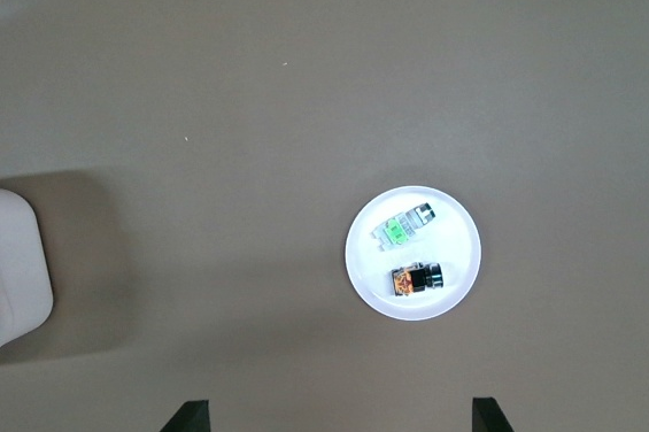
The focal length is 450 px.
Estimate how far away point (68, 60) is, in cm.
58.9
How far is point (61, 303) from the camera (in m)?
0.625
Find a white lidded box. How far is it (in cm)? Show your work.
Pixel: (20, 270)
Edges: (26, 201), (26, 333)
Size in the image = 333 - 201 = 132 px
True size ≈ 17.6 cm
Depth = focal length * true size / size in the image = 450 * 17.6 / 132 = 60.0 cm
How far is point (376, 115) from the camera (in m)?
0.600
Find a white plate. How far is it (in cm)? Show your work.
Pixel: (456, 286)
Edges: (345, 253), (480, 253)
Size in the image = 480 - 345 = 135 px
True size ≈ 18.5 cm
Depth = focal length * true size / size in the image = 450 * 18.5 / 135 = 61.7 cm
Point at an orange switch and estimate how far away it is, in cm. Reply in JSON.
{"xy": [415, 279], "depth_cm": 59.8}
